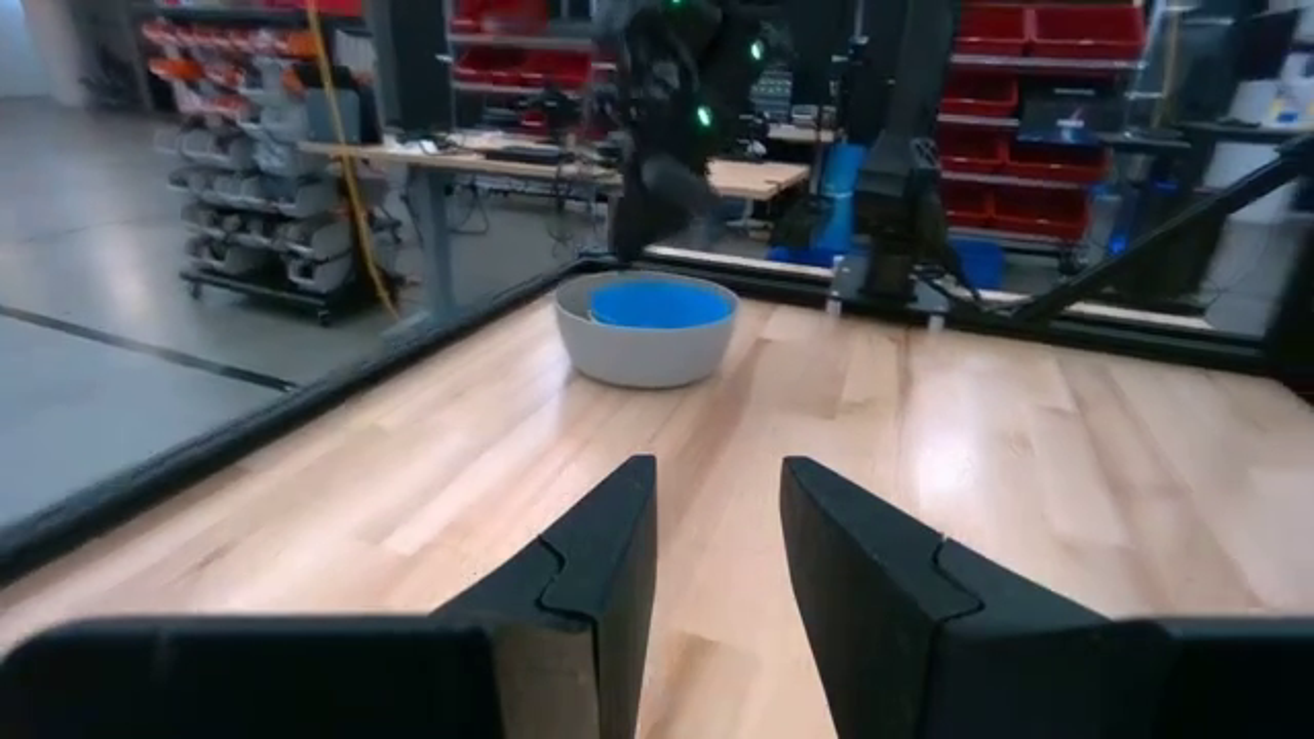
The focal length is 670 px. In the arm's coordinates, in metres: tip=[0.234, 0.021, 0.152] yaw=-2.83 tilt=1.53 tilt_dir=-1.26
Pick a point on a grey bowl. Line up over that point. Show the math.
Grey bowl: pixel (641, 335)
Going straight down, the gripper lands: below the picture
Gap right in the picture ≈ -0.020 m
Gap up in the picture ≈ 0.393 m
Picture right, in the arm's axes = (cos(yaw), sin(yaw)) = (cos(-2.83), sin(-2.83)) = (-0.952, -0.307)
Picture up, in the arm's axes = (-sin(yaw), cos(yaw)) = (0.307, -0.952)
Move = gap right × picture right + gap up × picture up = -0.020 × (-0.952, -0.307) + 0.393 × (0.307, -0.952) = (0.140, -0.368) m
Goal = tip + move = (0.234, 0.021) + (0.140, -0.368) = (0.374, -0.347) m
Length of the move = √(0.140² + (-0.368)²) = 0.394 m
Lined up before the move (within 0.02 m)? 0.394 ≥ 0.02, so no
